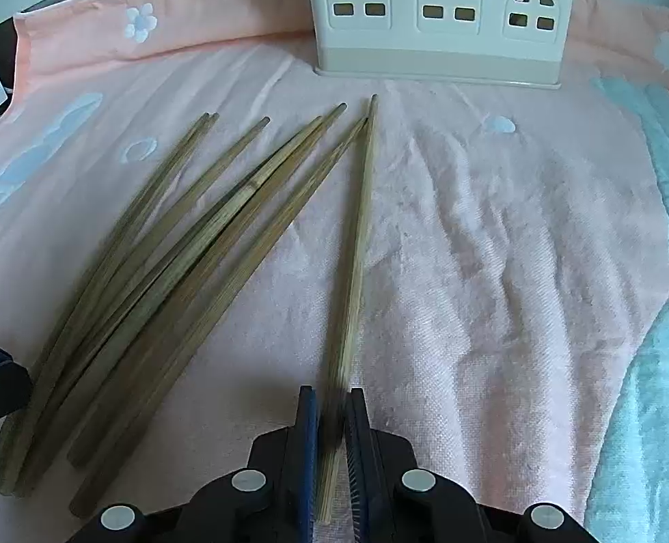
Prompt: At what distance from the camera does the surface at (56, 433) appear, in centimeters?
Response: 12.5 cm.

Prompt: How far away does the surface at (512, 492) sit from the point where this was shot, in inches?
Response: Close to 4.1 in.

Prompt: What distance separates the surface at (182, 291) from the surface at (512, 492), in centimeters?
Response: Straight line: 14.1 cm.

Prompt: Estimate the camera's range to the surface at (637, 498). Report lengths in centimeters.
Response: Estimated at 9.5 cm.

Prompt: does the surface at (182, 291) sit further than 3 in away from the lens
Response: yep

